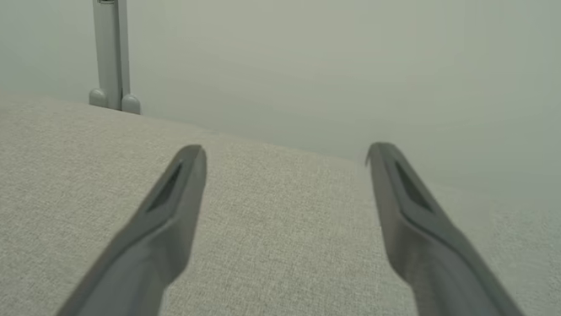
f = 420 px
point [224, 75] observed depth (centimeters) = 74.2
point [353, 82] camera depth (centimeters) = 68.6
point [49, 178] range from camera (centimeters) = 34.4
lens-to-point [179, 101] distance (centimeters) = 79.6
